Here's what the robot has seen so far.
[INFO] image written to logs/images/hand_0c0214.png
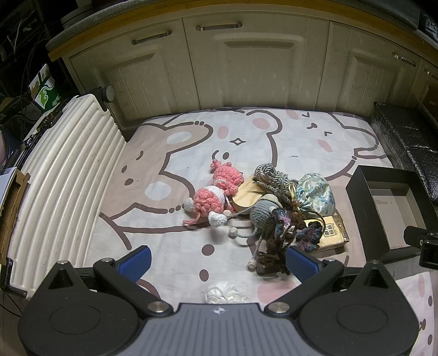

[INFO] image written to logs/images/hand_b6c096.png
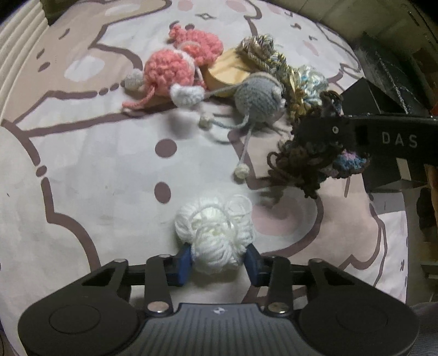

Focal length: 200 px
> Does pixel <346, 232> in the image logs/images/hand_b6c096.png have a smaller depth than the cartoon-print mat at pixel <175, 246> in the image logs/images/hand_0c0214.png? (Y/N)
Y
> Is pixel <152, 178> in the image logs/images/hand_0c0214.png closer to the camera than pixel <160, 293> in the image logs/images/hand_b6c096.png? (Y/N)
N
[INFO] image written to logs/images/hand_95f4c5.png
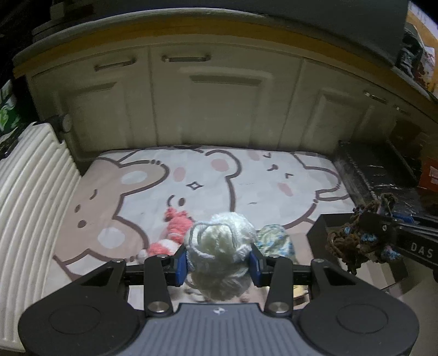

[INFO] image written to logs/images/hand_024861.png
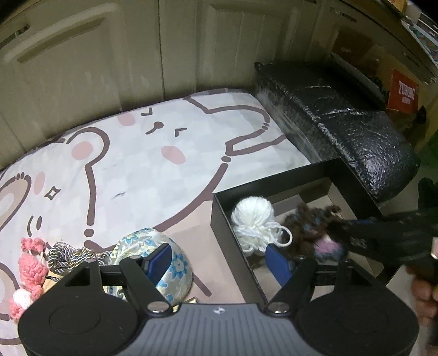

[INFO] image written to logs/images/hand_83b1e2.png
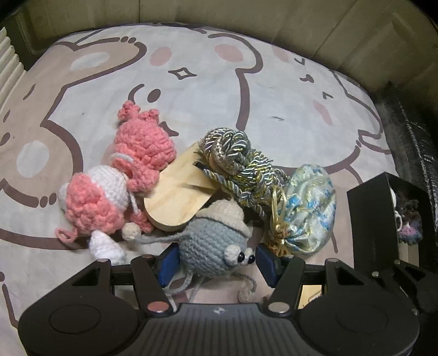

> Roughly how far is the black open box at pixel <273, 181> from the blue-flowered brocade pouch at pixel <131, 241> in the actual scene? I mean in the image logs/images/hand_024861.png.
~0.169 m
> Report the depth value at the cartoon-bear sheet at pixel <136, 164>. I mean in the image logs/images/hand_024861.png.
~0.294 m
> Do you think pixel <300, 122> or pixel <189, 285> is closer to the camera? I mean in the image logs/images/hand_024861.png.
pixel <189, 285>
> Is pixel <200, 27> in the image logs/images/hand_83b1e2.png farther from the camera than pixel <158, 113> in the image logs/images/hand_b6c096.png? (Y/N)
Y
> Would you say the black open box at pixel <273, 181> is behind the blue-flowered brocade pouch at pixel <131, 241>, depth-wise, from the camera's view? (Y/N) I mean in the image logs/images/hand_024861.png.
Y
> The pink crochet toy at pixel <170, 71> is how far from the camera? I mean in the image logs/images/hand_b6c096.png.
~0.161 m
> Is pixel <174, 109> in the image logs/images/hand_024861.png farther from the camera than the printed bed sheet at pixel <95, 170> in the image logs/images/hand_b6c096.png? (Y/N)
Y
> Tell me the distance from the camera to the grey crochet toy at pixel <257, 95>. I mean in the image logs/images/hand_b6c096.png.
~0.180 m
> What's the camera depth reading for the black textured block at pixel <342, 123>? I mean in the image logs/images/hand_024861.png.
~0.276 m
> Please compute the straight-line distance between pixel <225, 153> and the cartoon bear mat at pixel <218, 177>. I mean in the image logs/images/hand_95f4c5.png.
~0.093 m
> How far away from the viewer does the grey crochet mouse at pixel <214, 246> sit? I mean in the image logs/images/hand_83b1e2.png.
~0.131 m
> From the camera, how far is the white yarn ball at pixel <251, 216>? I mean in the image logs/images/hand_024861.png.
~0.205 m
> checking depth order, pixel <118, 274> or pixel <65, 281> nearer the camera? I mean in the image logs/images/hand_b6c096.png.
pixel <118, 274>
